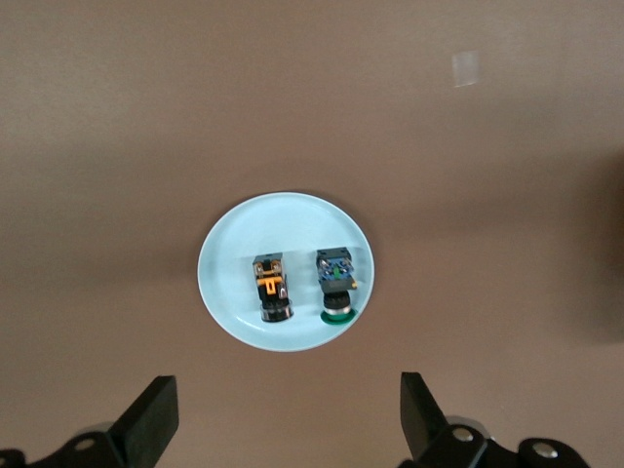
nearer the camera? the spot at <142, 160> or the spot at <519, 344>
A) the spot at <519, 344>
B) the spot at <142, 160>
B) the spot at <142, 160>
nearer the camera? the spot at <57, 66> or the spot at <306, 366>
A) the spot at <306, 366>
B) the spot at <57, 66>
B) the spot at <57, 66>
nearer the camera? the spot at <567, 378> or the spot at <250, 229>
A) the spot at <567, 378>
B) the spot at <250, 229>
B) the spot at <250, 229>
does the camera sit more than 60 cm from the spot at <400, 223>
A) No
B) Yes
A) No
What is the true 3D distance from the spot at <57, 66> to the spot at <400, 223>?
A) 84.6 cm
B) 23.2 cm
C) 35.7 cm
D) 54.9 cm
C) 35.7 cm
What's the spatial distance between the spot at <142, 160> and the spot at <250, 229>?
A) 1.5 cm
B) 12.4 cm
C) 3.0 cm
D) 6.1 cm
B) 12.4 cm
